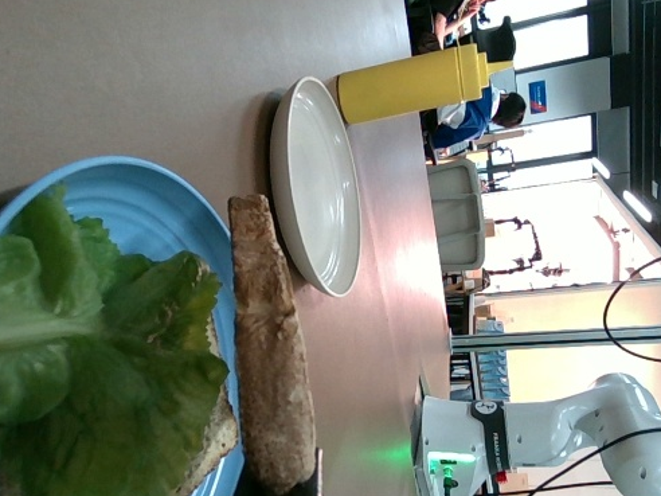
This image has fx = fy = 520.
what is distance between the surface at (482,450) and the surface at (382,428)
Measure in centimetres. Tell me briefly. The 3D distance between the surface at (482,450) and the surface at (382,428) comes to 29.3cm.
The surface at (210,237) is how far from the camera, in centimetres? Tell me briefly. The surface at (210,237) has a depth from the camera of 28.1cm.
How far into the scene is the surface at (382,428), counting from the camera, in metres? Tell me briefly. The depth of the surface at (382,428) is 0.686m.
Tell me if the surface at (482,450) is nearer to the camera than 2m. yes
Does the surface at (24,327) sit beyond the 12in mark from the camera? no
